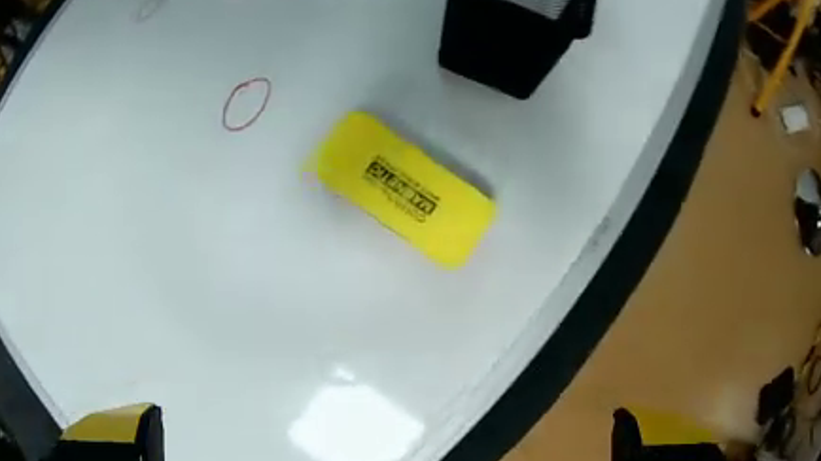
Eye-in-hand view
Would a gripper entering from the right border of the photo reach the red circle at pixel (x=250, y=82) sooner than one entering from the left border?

no

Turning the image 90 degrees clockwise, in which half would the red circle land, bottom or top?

top

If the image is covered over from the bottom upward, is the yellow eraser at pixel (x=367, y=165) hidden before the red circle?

yes

